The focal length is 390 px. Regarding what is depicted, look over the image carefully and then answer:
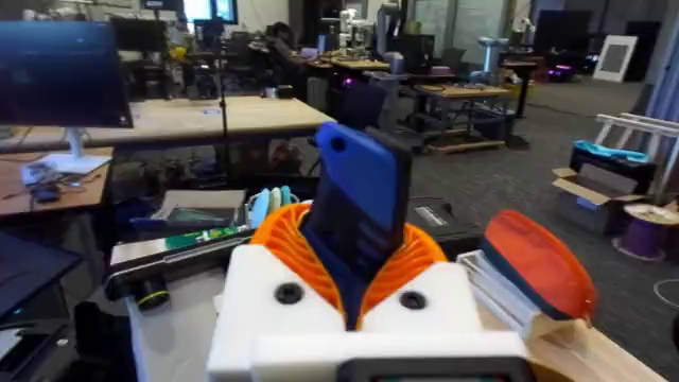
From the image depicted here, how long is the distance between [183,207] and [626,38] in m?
7.30

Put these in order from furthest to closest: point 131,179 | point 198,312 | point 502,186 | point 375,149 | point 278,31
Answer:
point 278,31 > point 502,186 > point 131,179 > point 198,312 > point 375,149

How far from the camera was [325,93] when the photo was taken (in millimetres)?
4419

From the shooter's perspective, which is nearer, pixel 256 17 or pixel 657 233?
pixel 657 233

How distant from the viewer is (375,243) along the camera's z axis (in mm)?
148

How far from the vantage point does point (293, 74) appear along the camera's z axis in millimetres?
4475

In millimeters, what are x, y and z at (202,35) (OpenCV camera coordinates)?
(-1387, -1472, 3790)

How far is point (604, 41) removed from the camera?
6340 mm

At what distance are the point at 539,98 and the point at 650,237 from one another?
4514 millimetres

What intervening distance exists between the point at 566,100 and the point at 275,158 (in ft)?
18.29

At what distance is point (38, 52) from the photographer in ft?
4.39

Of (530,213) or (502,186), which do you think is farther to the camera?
(502,186)

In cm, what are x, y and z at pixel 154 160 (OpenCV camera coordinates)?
(-156.8, -20.7, 320.6)

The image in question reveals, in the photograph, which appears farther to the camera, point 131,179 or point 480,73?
point 480,73

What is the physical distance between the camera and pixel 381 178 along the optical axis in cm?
14.6

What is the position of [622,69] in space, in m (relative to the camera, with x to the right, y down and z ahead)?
(4.425, -1.851, 6.144)

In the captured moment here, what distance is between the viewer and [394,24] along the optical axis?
4.62 m

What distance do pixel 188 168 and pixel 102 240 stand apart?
169.9 cm

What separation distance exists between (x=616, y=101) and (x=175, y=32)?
6.37 m

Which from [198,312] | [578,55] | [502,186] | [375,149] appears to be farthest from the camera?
[578,55]

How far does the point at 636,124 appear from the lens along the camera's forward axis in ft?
10.14

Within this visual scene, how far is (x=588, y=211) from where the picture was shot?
287.9cm

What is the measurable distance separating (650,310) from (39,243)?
8.692ft
